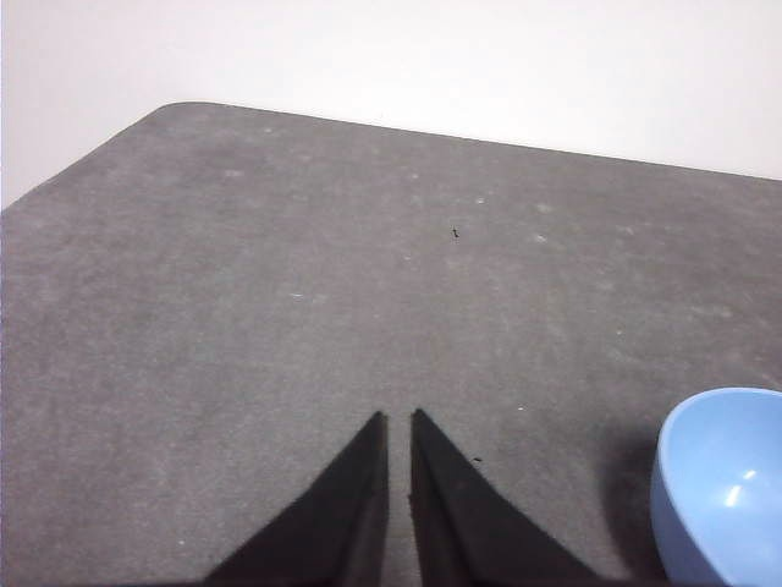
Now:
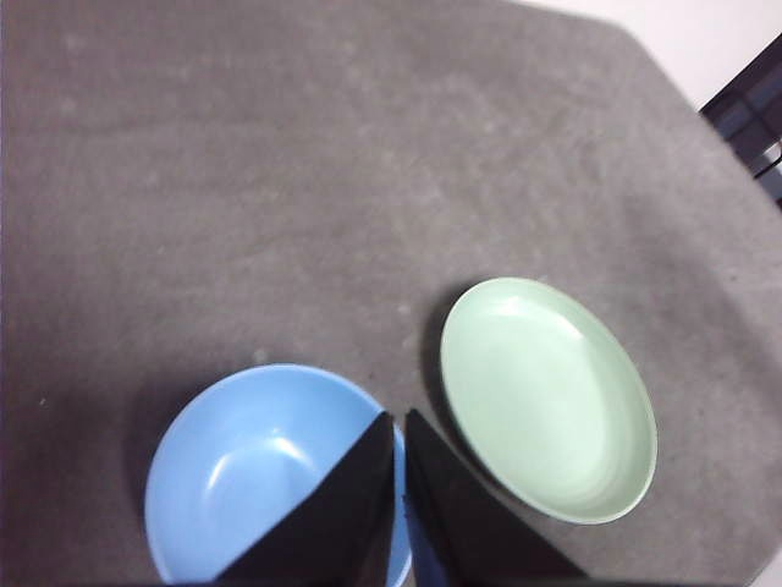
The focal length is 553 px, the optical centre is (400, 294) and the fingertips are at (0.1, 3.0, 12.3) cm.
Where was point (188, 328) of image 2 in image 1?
[652, 393]
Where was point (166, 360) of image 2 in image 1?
[632, 412]
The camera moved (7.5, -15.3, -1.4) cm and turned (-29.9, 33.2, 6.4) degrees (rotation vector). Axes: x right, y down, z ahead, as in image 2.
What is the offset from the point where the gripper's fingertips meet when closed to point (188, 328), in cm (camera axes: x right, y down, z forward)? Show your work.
Match in image 1: (652, 393)
Lens distortion: small
Corrected for the turn = (652, 393) rotated by (29.9, -33.2, -6.4) degrees = (305, 81)
Shift in y = 81 - 328 = -247 px
Pixels from centre = 81 - 294 = -213 px
Depth = (focal length * move down - pixels from centre * move ahead) / shift = (553 * (-15.3) - (-213) * (-1.4)) / (-247) = (-8460.9 - 298.2) / (-247) = -8759.1 / (-247) = 35.5 cm
Right of the camera = (x - centre x) * depth / focal length = (188 - 400) * 35.5 / 553 = -13.6 cm
Down from the camera = (y - centre y) * depth / focal length = (328 - 294) * 35.5 / 553 = 2.2 cm
From the fingertips = (right, down, depth) - fingertips = (-13.6, 2.2, 35.5) - (0.1, 3.0, 12.3) = (-13.7, -0.8, 23.2) cm
If I closed now, would that point be between the fingertips? no
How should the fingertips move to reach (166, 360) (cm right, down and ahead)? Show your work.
Match in image 1: (632, 412)
Lens distortion: small
Corrected for the turn = (632, 412) rotated by (29.9, -33.2, -6.4) degrees = (288, 102)
Shift in y = 102 - 360 = -258 px
Pixels from centre = 102 - 294 = -192 px
Depth = (focal length * move down - pixels from centre * move ahead) / shift = (553 * (-15.3) - (-192) * (-1.4)) / (-258) = (-8460.9 - 268.8) / (-258) = -8729.7 / (-258) = 33.8 cm
Right of the camera = (x - centre x) * depth / focal length = (166 - 400) * 33.8 / 553 = -14.3 cm
Down from the camera = (y - centre y) * depth / focal length = (360 - 294) * 33.8 / 553 = 4.0 cm
From the fingertips = (right, down, depth) - fingertips = (-14.3, 4.0, 33.8) - (0.1, 3.0, 12.3) = (-14.4, 1.0, 21.5) cm
If I closed now, would that point be between the fingertips? no
